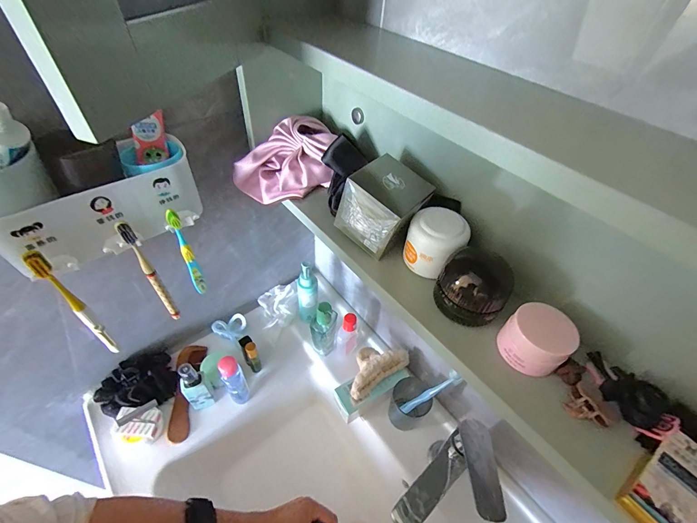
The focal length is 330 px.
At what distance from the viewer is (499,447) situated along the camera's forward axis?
514mm

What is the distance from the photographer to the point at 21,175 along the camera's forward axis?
0.28 m

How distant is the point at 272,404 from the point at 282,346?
106 mm

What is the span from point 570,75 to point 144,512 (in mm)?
547

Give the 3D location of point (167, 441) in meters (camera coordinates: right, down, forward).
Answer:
(-0.291, 0.289, 0.527)

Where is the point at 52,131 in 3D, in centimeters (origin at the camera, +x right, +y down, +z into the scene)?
(-28.7, -12.6, 31.8)

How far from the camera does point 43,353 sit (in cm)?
46.9

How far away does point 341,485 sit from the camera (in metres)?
0.61

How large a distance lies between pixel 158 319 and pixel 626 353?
636 mm

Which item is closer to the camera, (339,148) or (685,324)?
(685,324)

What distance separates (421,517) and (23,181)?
1.757 feet

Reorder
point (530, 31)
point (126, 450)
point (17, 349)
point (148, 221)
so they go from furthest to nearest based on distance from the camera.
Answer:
point (126, 450) → point (17, 349) → point (148, 221) → point (530, 31)

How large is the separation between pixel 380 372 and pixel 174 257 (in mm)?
380

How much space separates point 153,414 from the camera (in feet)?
1.69

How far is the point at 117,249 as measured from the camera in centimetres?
36.3

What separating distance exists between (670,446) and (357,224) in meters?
0.30

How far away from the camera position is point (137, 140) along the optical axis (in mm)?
371

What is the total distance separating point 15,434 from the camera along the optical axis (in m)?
0.53

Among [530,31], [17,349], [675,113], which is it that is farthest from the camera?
[17,349]

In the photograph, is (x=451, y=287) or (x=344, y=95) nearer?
(x=451, y=287)

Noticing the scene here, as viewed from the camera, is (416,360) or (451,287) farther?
(416,360)

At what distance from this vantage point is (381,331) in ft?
2.13

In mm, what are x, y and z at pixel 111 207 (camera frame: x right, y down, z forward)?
(-248, -57, 344)
